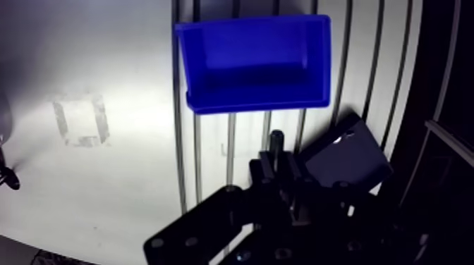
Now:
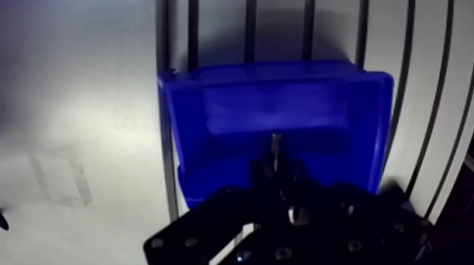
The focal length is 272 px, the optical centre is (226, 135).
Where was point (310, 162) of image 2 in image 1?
[282, 85]
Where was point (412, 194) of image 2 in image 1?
[368, 119]
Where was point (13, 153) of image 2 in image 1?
[36, 105]
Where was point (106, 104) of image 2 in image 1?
[129, 50]
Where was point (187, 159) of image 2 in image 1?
[194, 86]
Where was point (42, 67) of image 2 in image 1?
[74, 25]
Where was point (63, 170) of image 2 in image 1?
[85, 111]
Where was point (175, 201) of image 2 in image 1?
[180, 129]
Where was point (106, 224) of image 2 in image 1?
[120, 158]
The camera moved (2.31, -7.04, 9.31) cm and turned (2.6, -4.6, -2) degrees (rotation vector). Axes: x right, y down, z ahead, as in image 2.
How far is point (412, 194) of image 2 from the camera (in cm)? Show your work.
Match in image 1: (368, 119)
Lens distortion: too large to triangulate
Estimated depth ≈ 26.2 cm
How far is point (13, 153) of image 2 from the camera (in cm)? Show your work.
Match in image 1: (36, 105)
Lens distortion: too large to triangulate
Estimated depth ≈ 30.3 cm
